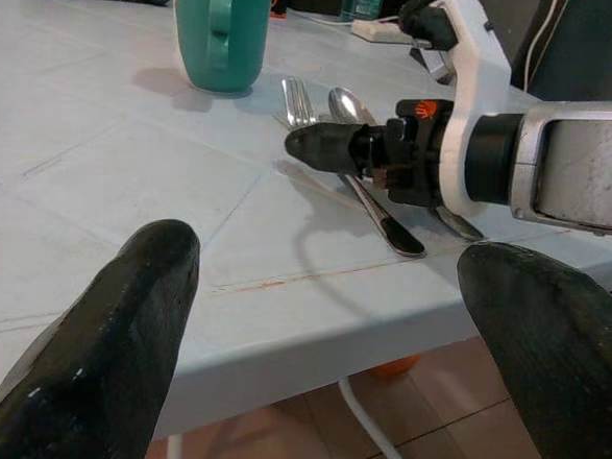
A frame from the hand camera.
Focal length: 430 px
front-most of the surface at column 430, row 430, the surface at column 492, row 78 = The surface at column 492, row 78
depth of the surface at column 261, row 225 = 21.6cm
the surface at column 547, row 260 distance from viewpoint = 8.1cm
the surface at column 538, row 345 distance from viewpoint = 7.3cm
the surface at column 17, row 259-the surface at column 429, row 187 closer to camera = The surface at column 17, row 259
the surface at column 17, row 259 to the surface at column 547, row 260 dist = 18.0cm
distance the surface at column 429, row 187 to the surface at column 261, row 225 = 9.0cm
